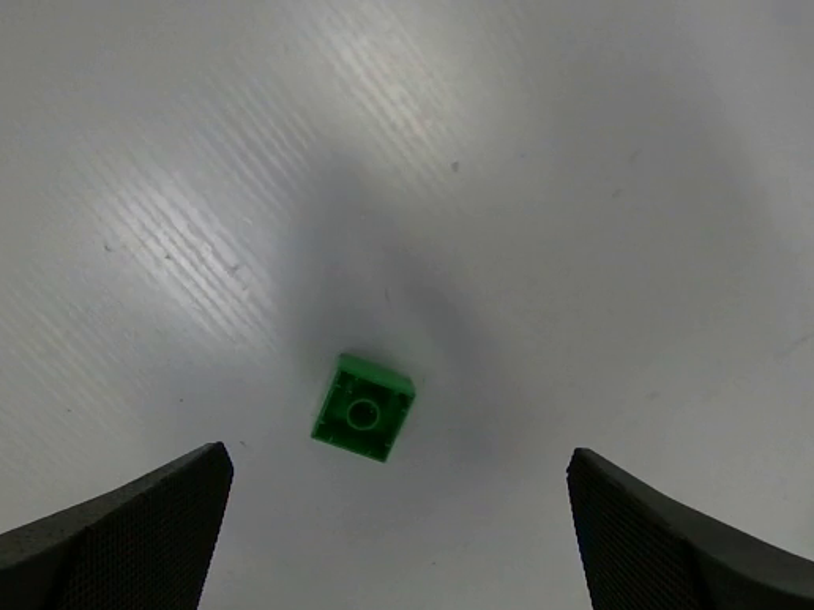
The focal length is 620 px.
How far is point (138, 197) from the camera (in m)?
0.23
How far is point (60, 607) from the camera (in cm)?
8.2
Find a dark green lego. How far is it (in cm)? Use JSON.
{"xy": [368, 401], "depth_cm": 23.9}
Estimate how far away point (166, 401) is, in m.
0.25
